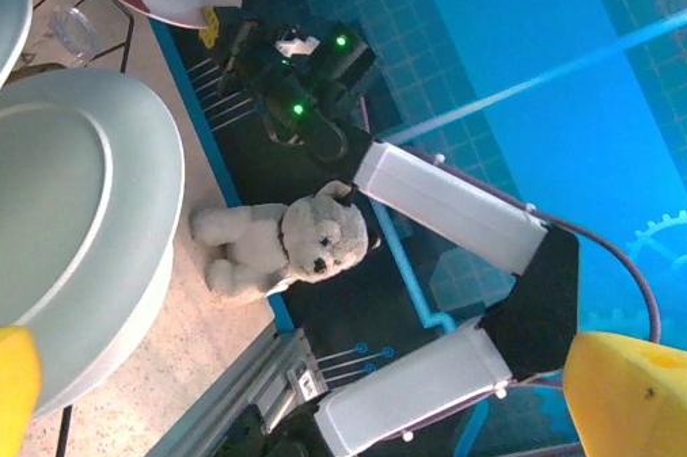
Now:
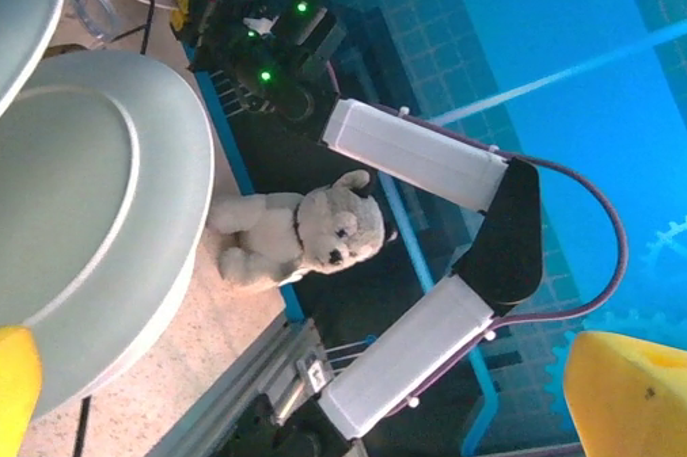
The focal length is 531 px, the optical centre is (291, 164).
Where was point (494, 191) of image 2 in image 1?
moved
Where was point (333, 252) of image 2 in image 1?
[317, 261]
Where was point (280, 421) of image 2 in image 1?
[270, 430]
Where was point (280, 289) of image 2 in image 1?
[268, 299]
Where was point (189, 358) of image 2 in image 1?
[176, 370]
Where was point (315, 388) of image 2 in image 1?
[306, 397]
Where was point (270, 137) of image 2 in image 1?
[256, 149]
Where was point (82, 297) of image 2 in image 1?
[57, 307]
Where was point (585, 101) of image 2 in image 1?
[561, 105]
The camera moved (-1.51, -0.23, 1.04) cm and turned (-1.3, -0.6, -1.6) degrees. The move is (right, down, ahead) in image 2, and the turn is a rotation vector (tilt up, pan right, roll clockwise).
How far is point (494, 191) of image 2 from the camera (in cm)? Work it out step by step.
Same point in image 1: it moved, so can't triangulate
Estimated depth: about 47.7 cm
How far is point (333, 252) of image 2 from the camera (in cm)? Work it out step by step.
Same point in image 1: (317, 261)
Lens distortion: small
Corrected for the turn = (317, 261) rotated by (1.3, 0.6, 1.6) degrees = (320, 249)
Parallax in x = 320 - 333 = -13 px
Pixels from centre = 320 - 291 = 29 px
Depth = (focal length * move right - pixels from centre * move ahead) / parallax = (531 * (-1.51) - 29 * 1.04) / (-13) = (-801.81 - 30.16) / (-13) = -831.97 / (-13) = 64.0 cm
